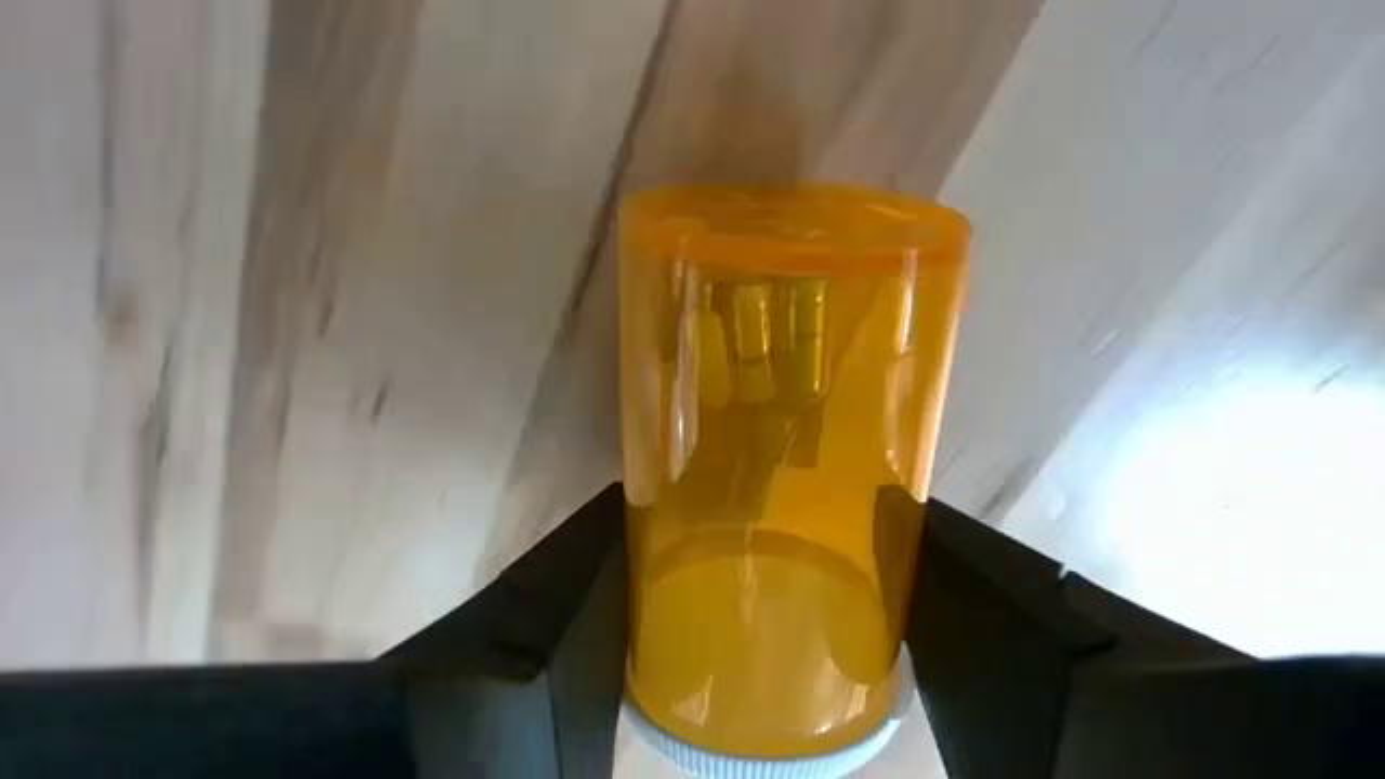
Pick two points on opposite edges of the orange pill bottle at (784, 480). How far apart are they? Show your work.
Real size ≈ 3.8 cm
Edge pixels: (624, 480), (929, 480)
Apparent size = 929 - 624 = 305 px
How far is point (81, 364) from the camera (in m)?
0.105
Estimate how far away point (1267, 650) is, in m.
0.159
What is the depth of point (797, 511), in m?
0.079
